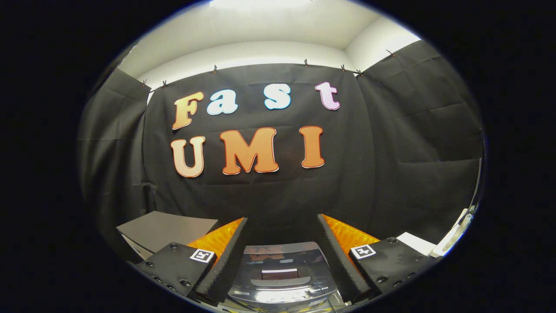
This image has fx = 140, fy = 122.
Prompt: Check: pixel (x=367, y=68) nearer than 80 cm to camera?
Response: No.

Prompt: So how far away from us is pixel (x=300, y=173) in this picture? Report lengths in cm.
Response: 91.6 cm.

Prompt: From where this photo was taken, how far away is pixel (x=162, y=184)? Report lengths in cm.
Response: 81.6 cm.

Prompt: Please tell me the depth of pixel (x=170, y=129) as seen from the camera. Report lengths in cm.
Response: 85.9 cm.

